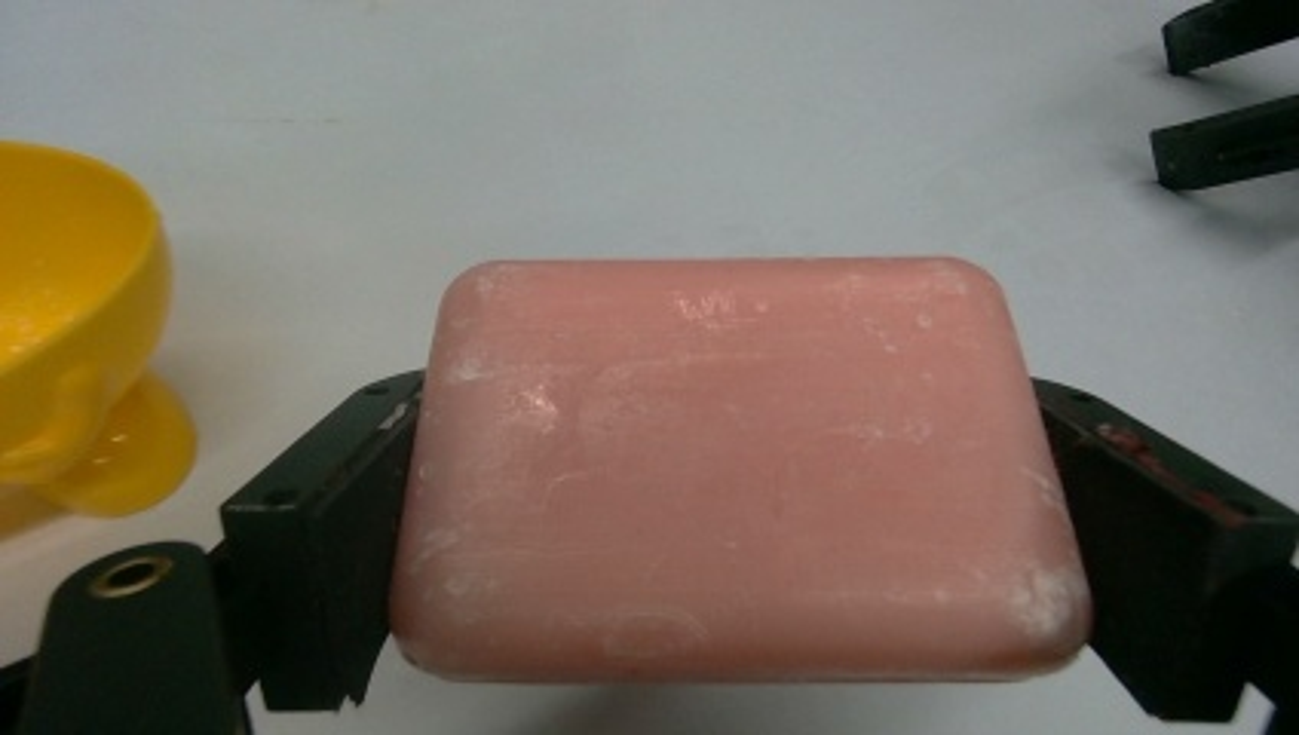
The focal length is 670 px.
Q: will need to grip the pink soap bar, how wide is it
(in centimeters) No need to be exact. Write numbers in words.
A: five centimetres
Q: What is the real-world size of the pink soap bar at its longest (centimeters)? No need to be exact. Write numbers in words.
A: seven centimetres
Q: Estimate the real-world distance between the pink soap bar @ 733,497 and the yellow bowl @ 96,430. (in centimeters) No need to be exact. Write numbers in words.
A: twelve centimetres
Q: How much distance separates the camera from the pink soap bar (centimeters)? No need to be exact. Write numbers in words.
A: seven centimetres
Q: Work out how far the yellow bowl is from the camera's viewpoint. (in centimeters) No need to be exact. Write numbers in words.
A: twelve centimetres
